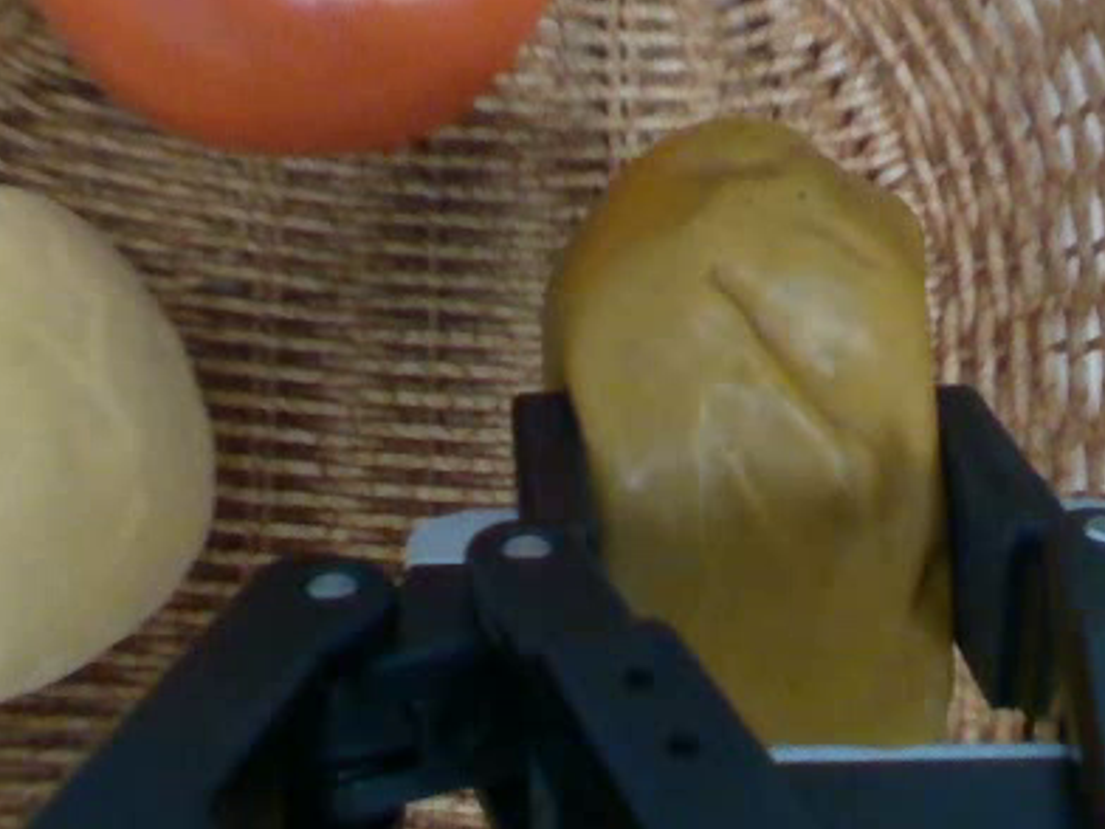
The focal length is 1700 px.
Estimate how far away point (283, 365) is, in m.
0.288
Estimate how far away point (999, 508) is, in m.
0.164
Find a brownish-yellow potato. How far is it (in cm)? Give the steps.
Position in the image: (739, 322)
Edges: (590, 449), (933, 422)
Size in the image = √((933 − 590)² + (449 − 422)²) = 344 px
Real size ≈ 3.6 cm
Depth = focal length × real size / size in the image = 1700 × 3.6 / 344 = 17.8 cm
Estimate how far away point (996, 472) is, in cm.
17.2
